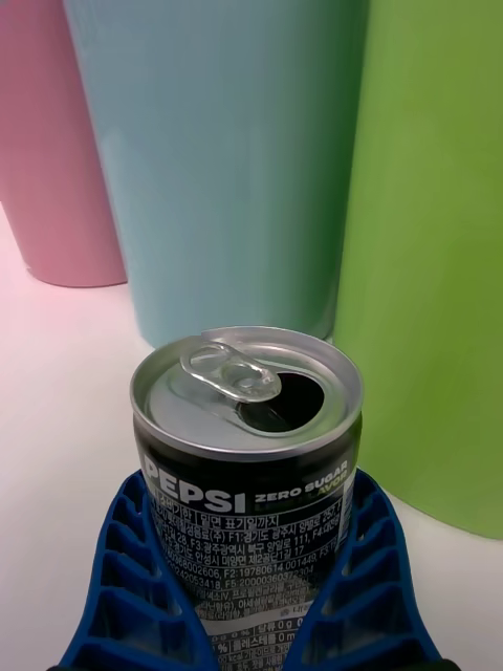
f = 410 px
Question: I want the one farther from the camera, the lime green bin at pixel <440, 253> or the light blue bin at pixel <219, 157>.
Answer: The light blue bin.

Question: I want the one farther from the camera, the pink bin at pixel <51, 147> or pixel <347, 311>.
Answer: The pink bin at pixel <51, 147>.

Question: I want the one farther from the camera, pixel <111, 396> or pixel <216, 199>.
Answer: Pixel <111, 396>.

